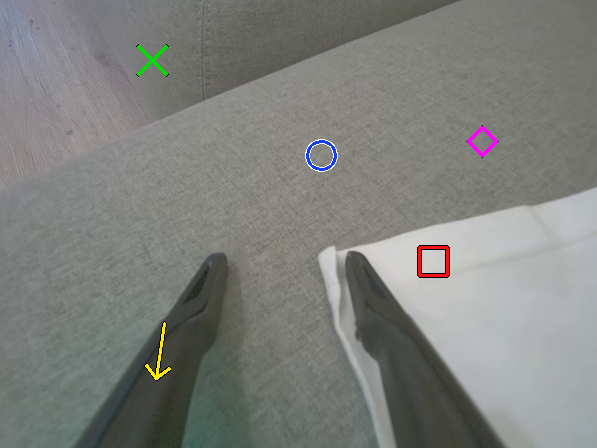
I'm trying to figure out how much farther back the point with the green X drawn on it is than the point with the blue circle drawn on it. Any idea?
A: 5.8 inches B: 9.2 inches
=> A: 5.8 inches
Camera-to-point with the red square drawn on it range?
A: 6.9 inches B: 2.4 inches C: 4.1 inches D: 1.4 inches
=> C: 4.1 inches
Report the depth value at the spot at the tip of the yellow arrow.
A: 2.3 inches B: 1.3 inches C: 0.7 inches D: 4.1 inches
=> A: 2.3 inches
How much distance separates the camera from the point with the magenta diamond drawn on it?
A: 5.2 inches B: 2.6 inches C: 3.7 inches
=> A: 5.2 inches
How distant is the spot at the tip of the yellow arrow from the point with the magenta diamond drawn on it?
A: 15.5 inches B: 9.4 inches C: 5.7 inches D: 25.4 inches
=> C: 5.7 inches
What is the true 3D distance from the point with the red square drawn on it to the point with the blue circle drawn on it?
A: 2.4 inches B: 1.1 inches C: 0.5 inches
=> A: 2.4 inches
